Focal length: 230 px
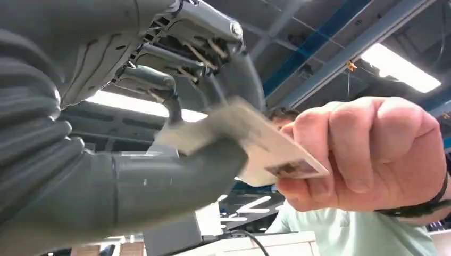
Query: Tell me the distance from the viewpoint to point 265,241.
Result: About 14.5 inches from the camera.
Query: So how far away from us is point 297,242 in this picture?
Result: Approximately 15.6 inches.
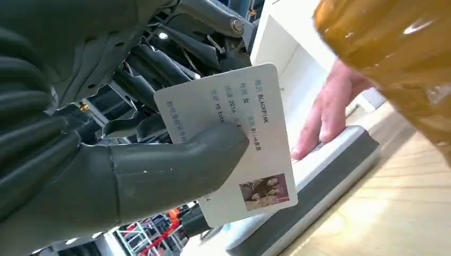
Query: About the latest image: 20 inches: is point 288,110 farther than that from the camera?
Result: yes
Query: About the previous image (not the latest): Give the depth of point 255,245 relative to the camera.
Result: Maybe 14.1 inches.
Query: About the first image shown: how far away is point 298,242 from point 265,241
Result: Roughly 2.8 inches.
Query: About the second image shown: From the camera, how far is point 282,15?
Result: About 14.1 inches.
